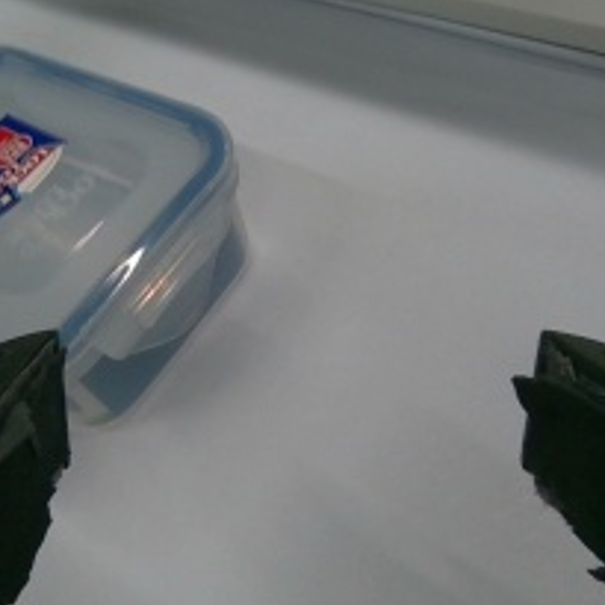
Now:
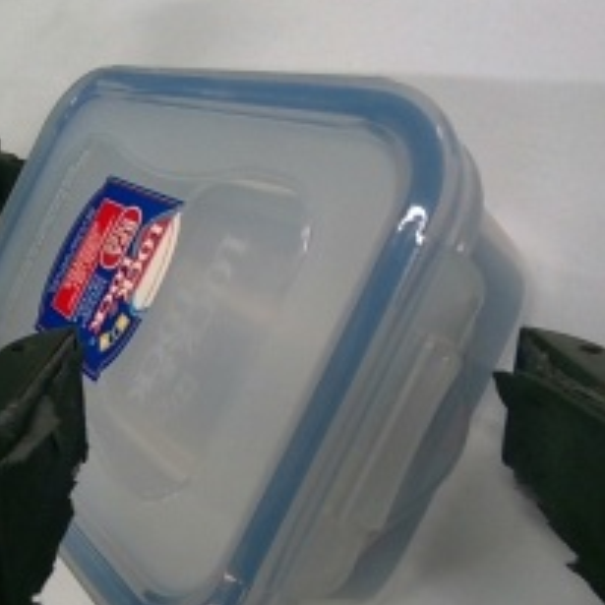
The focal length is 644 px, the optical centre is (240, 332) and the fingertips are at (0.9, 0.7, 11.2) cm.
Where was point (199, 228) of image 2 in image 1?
[73, 158]
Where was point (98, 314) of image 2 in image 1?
out of view
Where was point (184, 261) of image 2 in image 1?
[61, 172]
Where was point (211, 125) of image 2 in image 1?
[92, 105]
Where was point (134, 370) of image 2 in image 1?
[10, 226]
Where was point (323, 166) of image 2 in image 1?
[160, 145]
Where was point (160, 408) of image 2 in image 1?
[27, 249]
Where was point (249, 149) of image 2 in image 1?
[116, 124]
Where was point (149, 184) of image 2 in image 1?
[39, 125]
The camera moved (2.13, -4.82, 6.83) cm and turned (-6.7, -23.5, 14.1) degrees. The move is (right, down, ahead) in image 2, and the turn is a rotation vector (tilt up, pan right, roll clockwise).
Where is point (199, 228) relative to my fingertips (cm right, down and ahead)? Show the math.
Match in image 1: (73, 158)
Lens distortion: small
Without the rotation = (73, 158) rotated by (6.7, 23.5, -14.1) degrees = (291, 96)
Shift in y = 96 − 228 = -132 px
Pixels from centre = 96 − 332 = -236 px
Depth = (focal length × move down − pixels from centre × move ahead) ÷ shift = (644 × (-4.82) − (-236) × 6.83) ÷ (-132) = (-3104.08 − (-1611.88)) ÷ (-132) = -1492.2 ÷ (-132) = 11.3 cm
Right of the camera = (x − centre x) × depth ÷ focal length = (199 − 240) × 11.3 ÷ 644 = -0.7 cm
Down from the camera = (y − centre y) × depth ÷ focal length = (228 − 332) × 11.3 ÷ 644 = -1.8 cm
From the fingertips = (right, down, depth) − fingertips = (-0.7, -1.8, 11.3) − (0.9, 0.7, 11.2) = (-1.6, -2.5, 0.1) cm
Between the fingers? no
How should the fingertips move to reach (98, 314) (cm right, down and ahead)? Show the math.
Match in image 1: out of view, so can't triangulate
Depth by eye ≈ 12.3 cm
Right of the camera = (x − centre x) × depth ÷ focal length = (98 − 240) × 12.3 ÷ 644 = -2.7 cm
Down from the camera = (y − centre y) × depth ÷ focal length = (314 − 332) × 12.3 ÷ 644 = -0.3 cm
From the fingertips = (right, down, depth) − fingertips = (-2.7, -0.3, 12.3) − (0.9, 0.7, 11.2) = (-3.6, -1.0, 1.1) cm
Between the fingers? maybe
